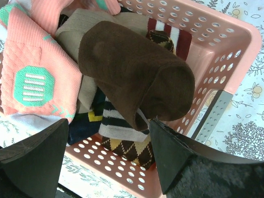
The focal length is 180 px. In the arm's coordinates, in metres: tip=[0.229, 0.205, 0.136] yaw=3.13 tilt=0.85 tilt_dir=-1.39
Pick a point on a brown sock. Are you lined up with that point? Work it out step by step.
Brown sock: at (135, 74)
Spot straight below the gripper: (122, 113)
Gap right in the picture ≈ 0.023 m
Gap up in the picture ≈ 0.039 m
Picture right, in the arm's axes = (cos(yaw), sin(yaw)) = (cos(3.13), sin(3.13)) = (-1.000, 0.012)
Picture up, in the arm's axes = (-sin(yaw), cos(yaw)) = (-0.012, -1.000)
Move = gap right * picture right + gap up * picture up = 0.023 * (-1.000, 0.012) + 0.039 * (-0.012, -1.000) = (-0.023, -0.039) m
New position = tip + move = (0.229, 0.205) + (-0.023, -0.039) = (0.206, 0.166) m
Distance to move = sqrt((-0.023)^2 + (-0.039)^2) = 0.045 m
Lined up (within 0.02 m)? 0.045 >= 0.02, so no
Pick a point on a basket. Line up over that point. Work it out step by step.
Basket: at (246, 53)
Spot straight below the gripper: (122, 113)
Gap right in the picture ≈ 0.123 m
Gap up in the picture ≈ 0.061 m
Picture right, in the arm's axes = (cos(yaw), sin(yaw)) = (cos(3.13), sin(3.13)) = (-1.000, 0.012)
Picture up, in the arm's axes = (-sin(yaw), cos(yaw)) = (-0.012, -1.000)
Move = gap right * picture right + gap up * picture up = 0.123 * (-1.000, 0.012) + 0.061 * (-0.012, -1.000) = (-0.124, -0.060) m
New position = tip + move = (0.229, 0.205) + (-0.124, -0.060) = (0.105, 0.145) m
Distance to move = sqrt((-0.124)^2 + (-0.060)^2) = 0.138 m
Lined up already (within 0.02 m)? 0.138 >= 0.02, so no
